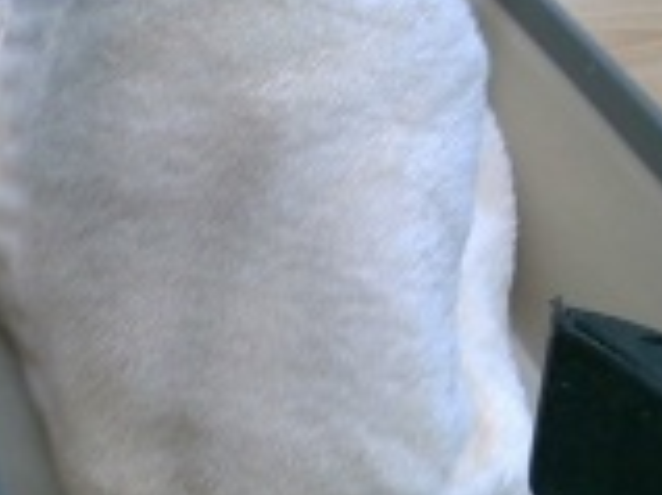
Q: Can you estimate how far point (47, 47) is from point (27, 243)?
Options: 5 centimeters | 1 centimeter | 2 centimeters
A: 5 centimeters
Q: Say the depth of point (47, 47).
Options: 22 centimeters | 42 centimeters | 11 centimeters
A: 22 centimeters
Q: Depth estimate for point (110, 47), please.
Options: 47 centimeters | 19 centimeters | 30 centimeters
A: 19 centimeters
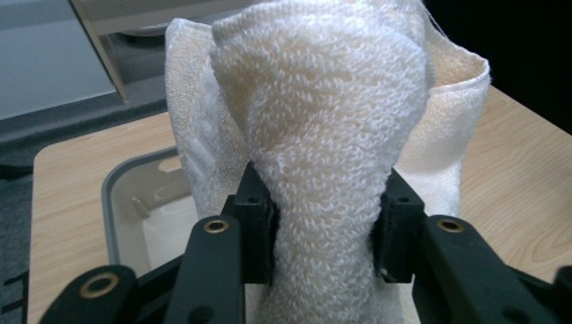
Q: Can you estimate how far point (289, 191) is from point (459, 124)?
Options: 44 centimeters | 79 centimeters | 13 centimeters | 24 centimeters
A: 13 centimeters
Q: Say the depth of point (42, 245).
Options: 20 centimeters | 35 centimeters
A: 35 centimeters
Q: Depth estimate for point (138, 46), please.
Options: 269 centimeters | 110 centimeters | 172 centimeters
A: 172 centimeters
